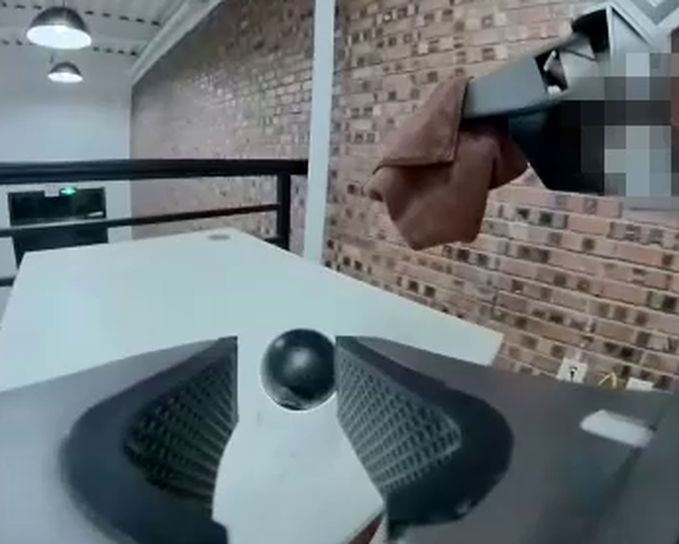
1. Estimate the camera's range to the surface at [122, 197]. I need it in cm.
Around 476.0 centimetres
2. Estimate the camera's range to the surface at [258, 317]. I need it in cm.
Around 45.2 centimetres
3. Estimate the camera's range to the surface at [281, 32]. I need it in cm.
Around 139.9 centimetres
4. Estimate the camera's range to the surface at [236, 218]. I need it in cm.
Around 220.0 centimetres
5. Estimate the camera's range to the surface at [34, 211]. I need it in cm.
Around 361.2 centimetres
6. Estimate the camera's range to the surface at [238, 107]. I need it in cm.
Around 186.0 centimetres
